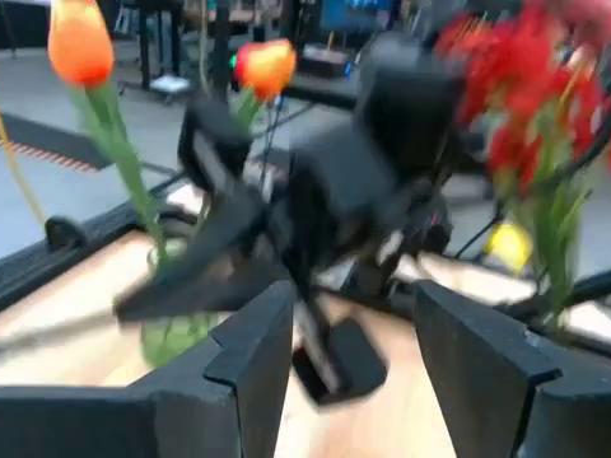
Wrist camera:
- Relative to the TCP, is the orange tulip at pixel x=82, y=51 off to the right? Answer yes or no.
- No.
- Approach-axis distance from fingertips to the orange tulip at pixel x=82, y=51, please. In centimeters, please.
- 14.5 centimeters.
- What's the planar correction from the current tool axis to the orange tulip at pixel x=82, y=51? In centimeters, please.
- 13.6 centimeters to the left, 7.2 centimeters up.
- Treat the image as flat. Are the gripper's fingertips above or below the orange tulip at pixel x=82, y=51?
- Below.
